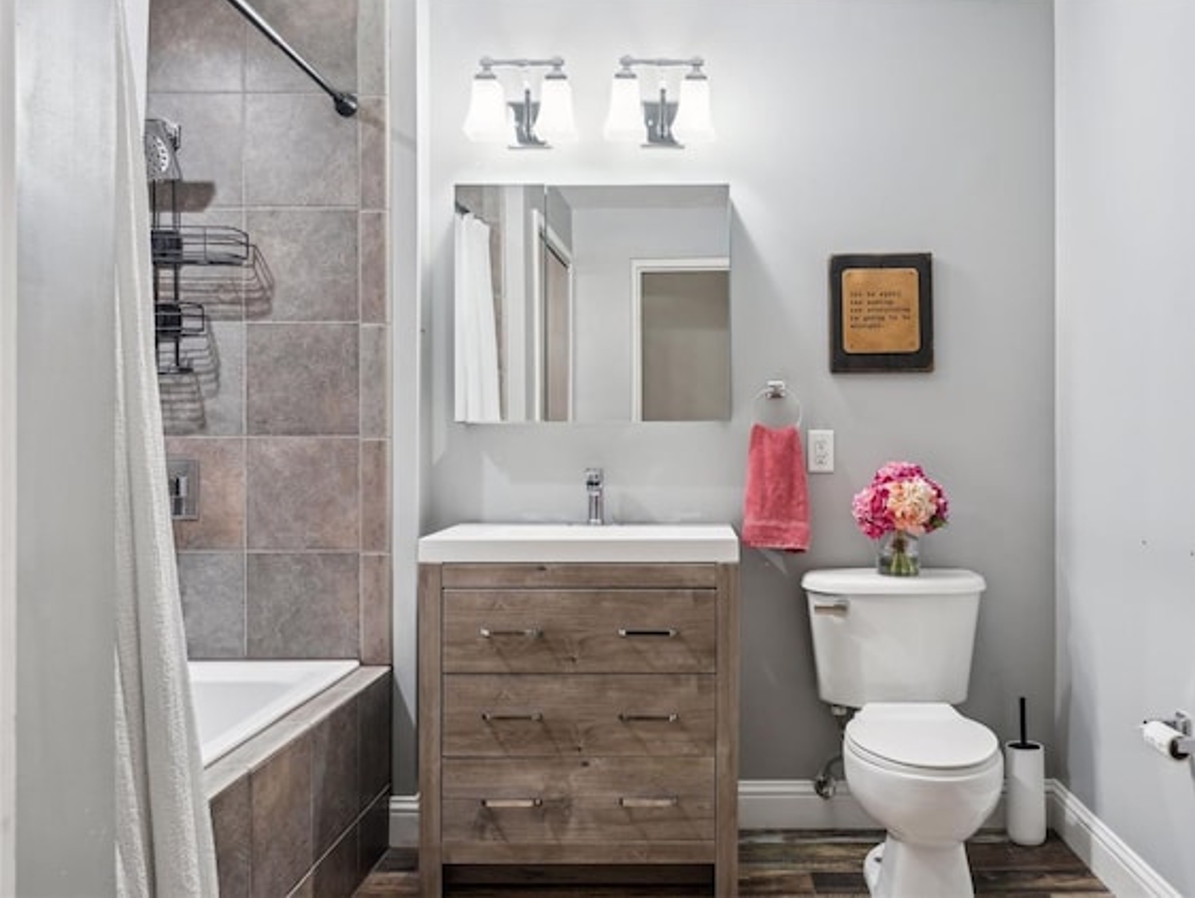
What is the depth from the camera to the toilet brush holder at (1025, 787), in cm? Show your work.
Edges: (1026, 743), (1027, 846)
True size across the line of sight ≈ 27.9 cm
Size in pixels = √((1027 - 1026)² + (846 - 743)²) = 103 px
Focal length ≈ 980 px
Depth = focal length · true size / size in pixels = 980 · 27.9 / 103 = 265.5 cm
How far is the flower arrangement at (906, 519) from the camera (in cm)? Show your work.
Edges: (900, 461), (900, 577)
True size across the line of sight ≈ 30.2 cm
Size in pixels = 577 - 461 = 116 px
Depth = focal length · true size / size in pixels = 980 · 30.2 / 116 = 255.1 cm
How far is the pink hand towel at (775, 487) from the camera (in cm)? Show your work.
Edges: (782, 426), (775, 550)
True size across the line of sight ≈ 34.1 cm
Size in pixels = √((782 - 775)² + (550 - 426)²) = 124 px
Depth = focal length · true size / size in pixels = 980 · 34.1 / 124 = 269.5 cm
